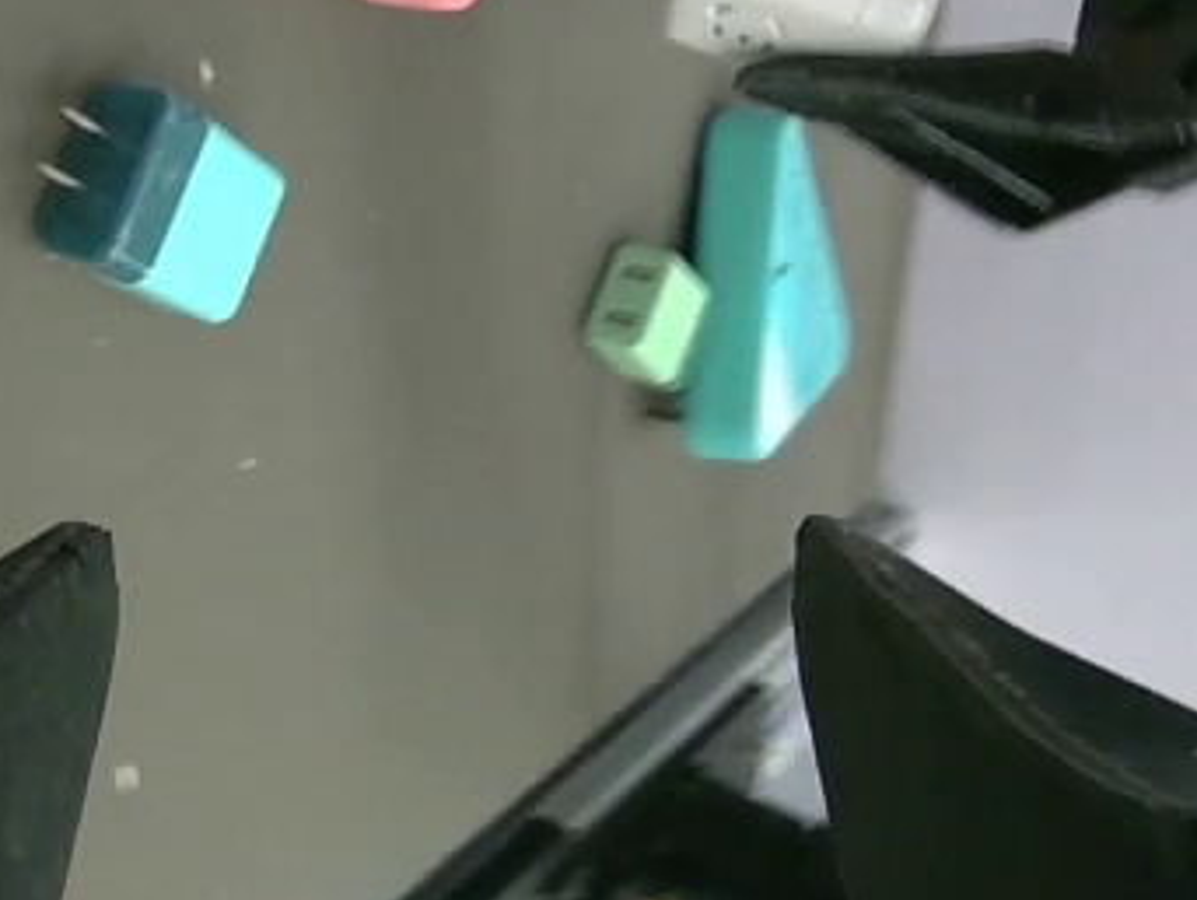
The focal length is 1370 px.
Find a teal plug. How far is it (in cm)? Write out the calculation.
Location: (162, 201)
Endpoints: (58, 153), (264, 243)
Size in the image = √((264 - 58)² + (243 - 153)²) = 225 px
Actual size ≈ 5.0 cm
Distance from the camera = focal length × actual size / size in the image = 1370 × 5.0 / 225 = 30.4 cm
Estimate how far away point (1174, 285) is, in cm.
73.4
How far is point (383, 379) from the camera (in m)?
0.414
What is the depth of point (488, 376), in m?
0.459
